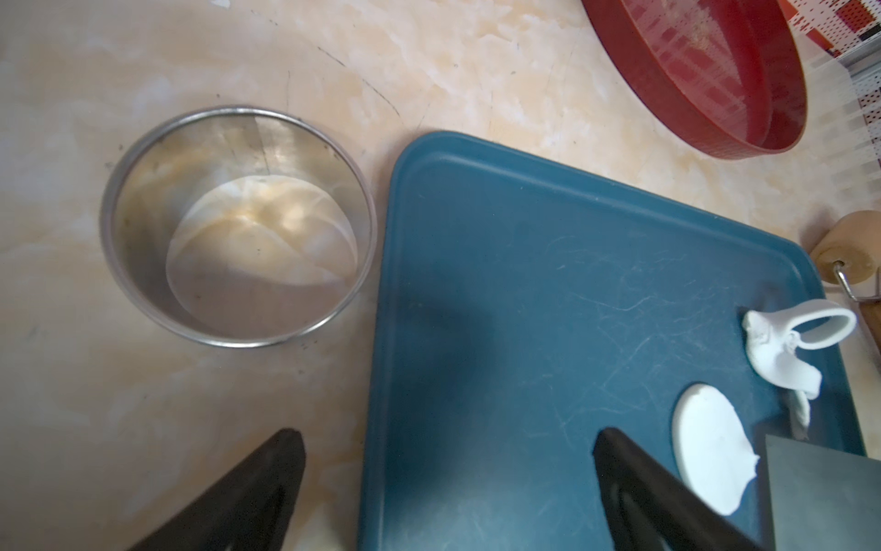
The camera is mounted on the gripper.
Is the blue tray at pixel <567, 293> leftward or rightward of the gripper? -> With the gripper as reference, the blue tray at pixel <567, 293> sits to the right.
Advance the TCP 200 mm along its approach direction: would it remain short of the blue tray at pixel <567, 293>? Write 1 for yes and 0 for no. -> 0
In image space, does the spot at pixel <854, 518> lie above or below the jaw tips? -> In the camera image, the spot at pixel <854, 518> is below the jaw tips.
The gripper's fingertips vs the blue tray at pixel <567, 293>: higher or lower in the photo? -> In the photo, the gripper's fingertips appear lower than the blue tray at pixel <567, 293>.
